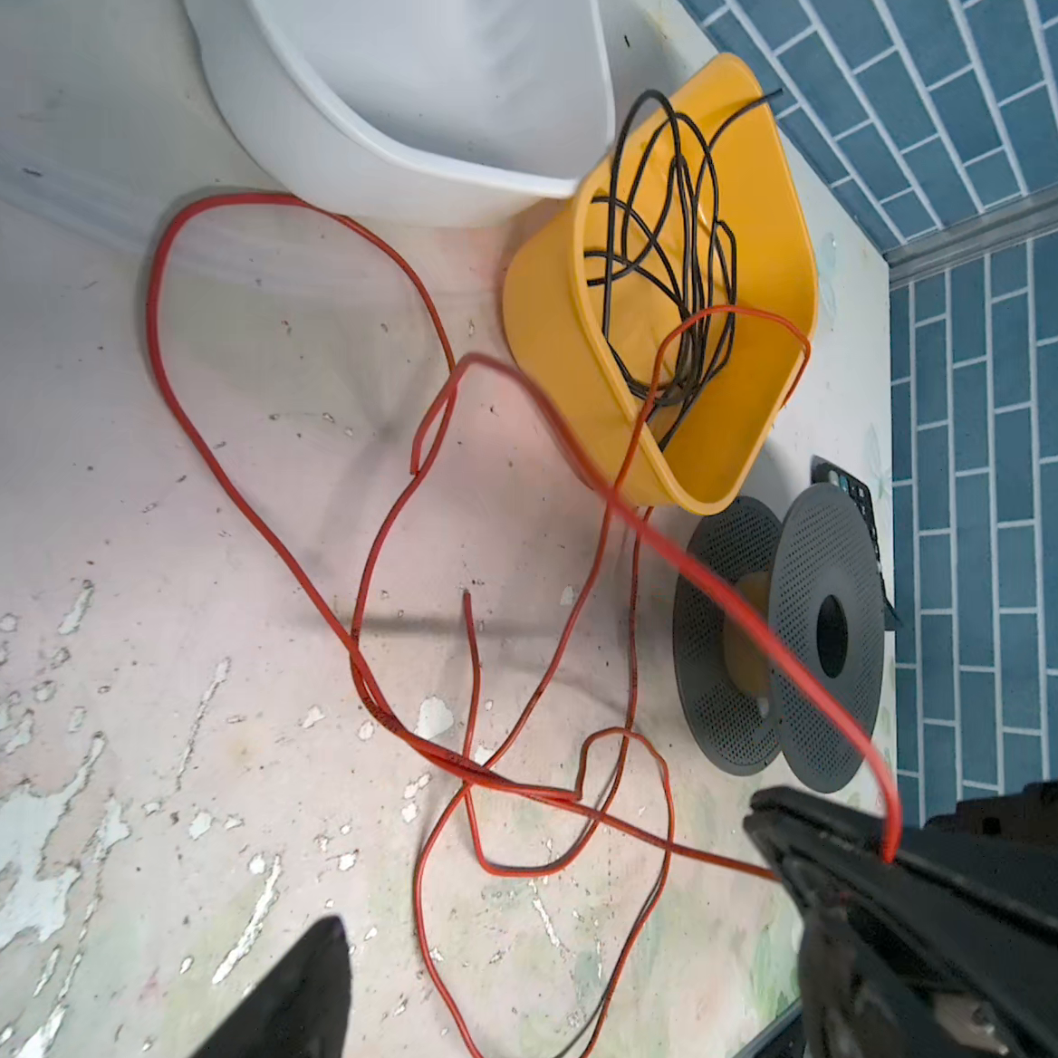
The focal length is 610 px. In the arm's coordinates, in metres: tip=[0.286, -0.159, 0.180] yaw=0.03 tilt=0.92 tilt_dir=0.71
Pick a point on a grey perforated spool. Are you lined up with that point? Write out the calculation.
Grey perforated spool: at (735, 539)
Where the gripper would land if it went straight down: (208, 769)
Offset right in the image ≈ 0.348 m
Offset up in the image ≈ 0.107 m
Image right, in the arm's axes = (cos(yaw), sin(yaw)) = (cos(0.03), sin(0.03)) = (1.000, 0.030)
Image up, in the arm's axes = (-sin(yaw), cos(yaw)) = (-0.030, 1.000)
Move = offset right · image right + offset up · image up = 0.348 · (1.000, 0.030) + 0.107 · (-0.030, 1.000) = (0.345, 0.117) m
New position = tip + move = (0.286, -0.159) + (0.345, 0.117) = (0.631, -0.042) m
Length of the move = √(0.345² + 0.117²) = 0.364 m
Lined up (within 0.02 m)? 0.364 ≥ 0.02, so no
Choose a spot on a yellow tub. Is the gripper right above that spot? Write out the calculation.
Yellow tub: at (693, 463)
Where the gripper would land if it went straight down: (208, 769)
Offset right in the image ≈ 0.249 m
Offset up in the image ≈ 0.139 m
Image right, in the arm's axes = (cos(yaw), sin(yaw)) = (cos(0.03), sin(0.03)) = (1.000, 0.030)
Image up, in the arm's axes = (-sin(yaw), cos(yaw)) = (-0.030, 1.000)
Move = offset right · image right + offset up · image up = 0.249 · (1.000, 0.030) + 0.139 · (-0.030, 1.000) = (0.245, 0.146) m
New position = tip + move = (0.286, -0.159) + (0.245, 0.146) = (0.531, -0.013) m
Length of the move = √(0.245² + 0.146²) = 0.285 m
Lined up (within 0.02 m)? 0.285 ≥ 0.02, so no
